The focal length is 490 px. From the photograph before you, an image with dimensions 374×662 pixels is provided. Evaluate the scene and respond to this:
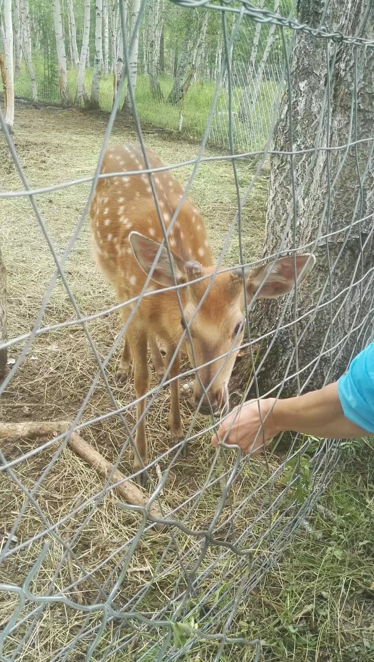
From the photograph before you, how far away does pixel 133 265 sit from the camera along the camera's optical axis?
304cm

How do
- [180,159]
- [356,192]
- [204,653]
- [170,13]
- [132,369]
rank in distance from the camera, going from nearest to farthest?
[204,653] < [356,192] < [132,369] < [180,159] < [170,13]

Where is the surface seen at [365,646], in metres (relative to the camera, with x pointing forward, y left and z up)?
(2.00, -0.73, -1.29)

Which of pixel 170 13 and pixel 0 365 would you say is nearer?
pixel 0 365

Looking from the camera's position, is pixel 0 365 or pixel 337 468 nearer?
pixel 337 468

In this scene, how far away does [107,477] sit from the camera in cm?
262

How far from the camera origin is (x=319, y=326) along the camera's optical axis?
2.70 meters

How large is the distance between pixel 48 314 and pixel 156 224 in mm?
1639

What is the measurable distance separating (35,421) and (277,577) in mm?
1601

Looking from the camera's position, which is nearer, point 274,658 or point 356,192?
point 274,658

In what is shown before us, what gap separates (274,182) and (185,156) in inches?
278

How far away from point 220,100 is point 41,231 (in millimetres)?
8319

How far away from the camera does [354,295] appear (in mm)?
2592

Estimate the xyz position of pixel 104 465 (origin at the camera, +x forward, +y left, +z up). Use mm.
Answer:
(2668, 452, -739)

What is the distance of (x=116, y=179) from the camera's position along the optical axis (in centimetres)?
353

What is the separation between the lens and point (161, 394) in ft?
11.3

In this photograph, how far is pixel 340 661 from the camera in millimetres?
1955

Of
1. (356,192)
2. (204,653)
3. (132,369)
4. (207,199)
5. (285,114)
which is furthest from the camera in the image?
(207,199)

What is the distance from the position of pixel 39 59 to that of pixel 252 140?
15.2m

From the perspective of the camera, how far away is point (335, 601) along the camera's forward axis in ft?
7.06

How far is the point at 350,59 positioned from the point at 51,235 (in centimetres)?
424

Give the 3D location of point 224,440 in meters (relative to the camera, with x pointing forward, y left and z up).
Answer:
(1.64, -0.13, -0.37)

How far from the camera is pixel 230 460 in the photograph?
2.67 meters
